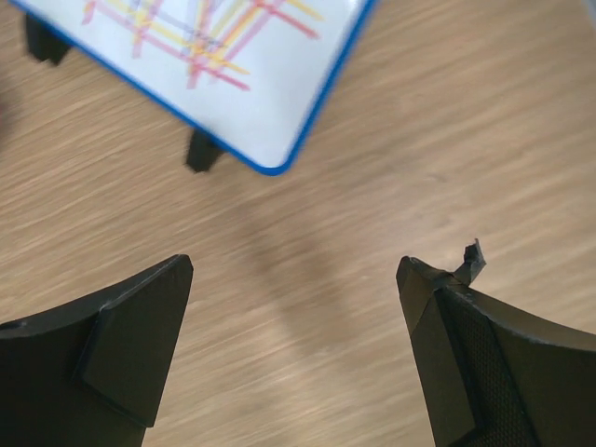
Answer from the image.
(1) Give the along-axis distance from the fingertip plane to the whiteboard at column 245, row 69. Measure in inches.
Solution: Around 4.9 in.
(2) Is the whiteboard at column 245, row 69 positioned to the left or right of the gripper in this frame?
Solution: Left.
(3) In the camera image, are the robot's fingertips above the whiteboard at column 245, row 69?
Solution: No.
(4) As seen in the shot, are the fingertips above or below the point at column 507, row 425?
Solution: Above.
